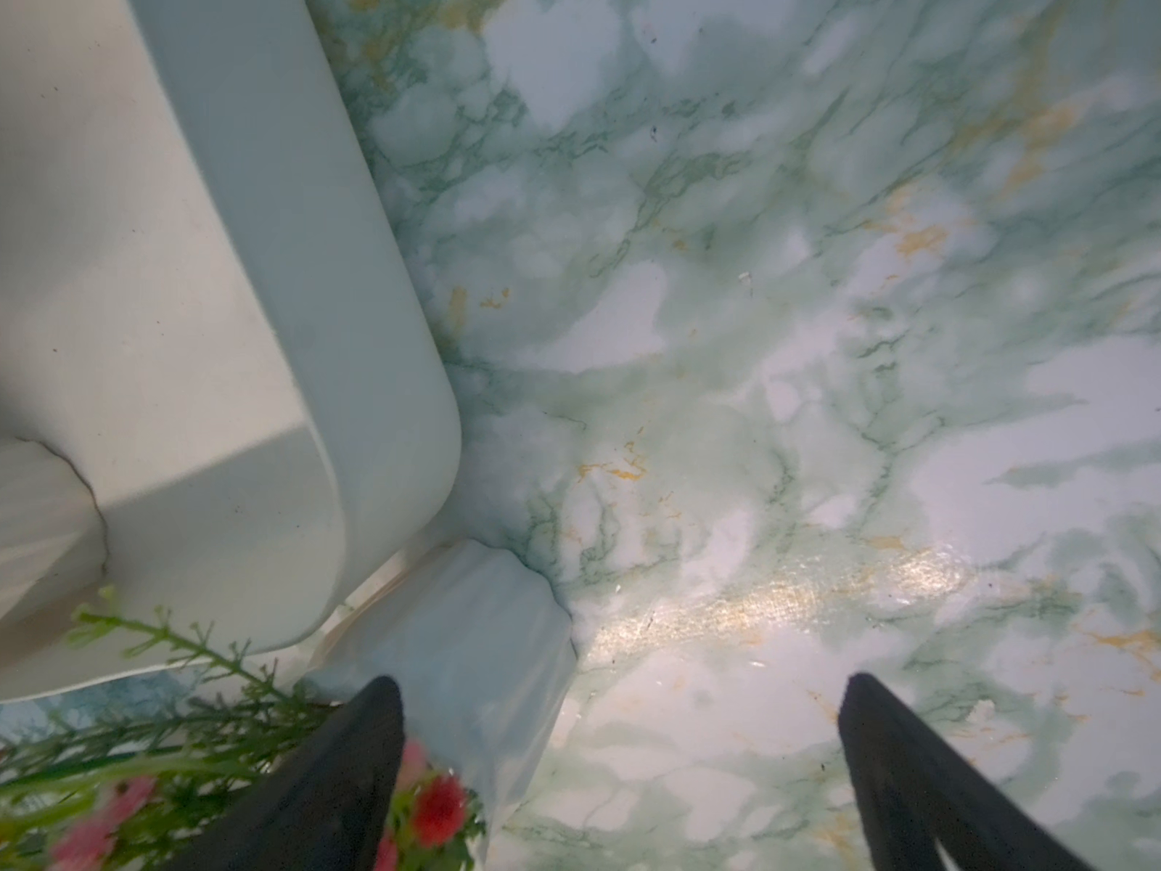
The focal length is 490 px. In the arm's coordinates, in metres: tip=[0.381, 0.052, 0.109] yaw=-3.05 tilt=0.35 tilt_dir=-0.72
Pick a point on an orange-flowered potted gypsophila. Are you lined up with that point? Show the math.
Orange-flowered potted gypsophila: pixel (100, 796)
Going straight down, the gripper lands at: (670, 511)
Offset right in the image ≈ -0.096 m
Offset up in the image ≈ -0.018 m
Image right, in the arm's axes = (cos(yaw), sin(yaw)) = (cos(-3.05), sin(-3.05)) = (-0.996, -0.091)
Image up, in the arm's axes = (-sin(yaw), cos(yaw)) = (0.091, -0.996)
Move = offset right · image right + offset up · image up = -0.096 · (-0.996, -0.091) + (-0.018) · (0.091, -0.996) = (0.094, 0.027) m
Target = tip + move = (0.381, 0.052) + (0.094, 0.027) = (0.475, 0.079) m
Length of the move = √(0.094² + 0.027²) = 0.098 m
Lined up (within 0.02 m)? 0.098 ≥ 0.02, so no
